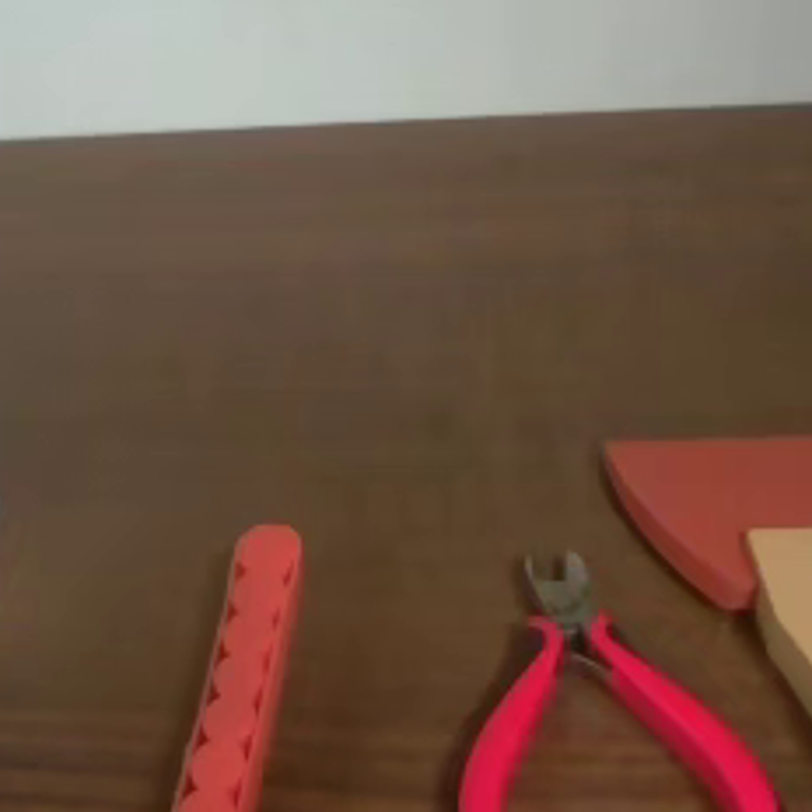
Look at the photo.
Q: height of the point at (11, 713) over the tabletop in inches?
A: Its height is 0 in.
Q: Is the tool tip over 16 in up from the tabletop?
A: nope
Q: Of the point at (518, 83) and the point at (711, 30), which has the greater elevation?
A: It's the point at (711, 30).
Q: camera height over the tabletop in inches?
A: It's 10 in up.
